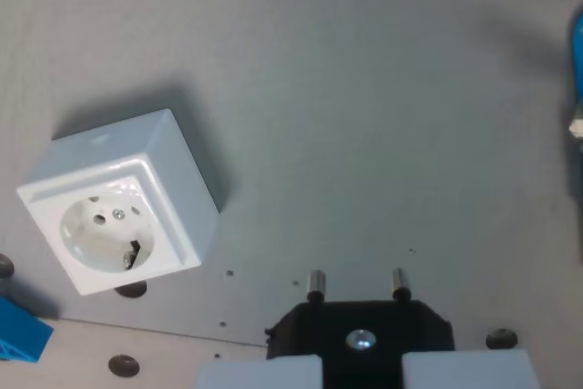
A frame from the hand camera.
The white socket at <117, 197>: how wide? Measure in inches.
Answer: 3.0 inches
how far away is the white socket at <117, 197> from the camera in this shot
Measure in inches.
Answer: 11.8 inches
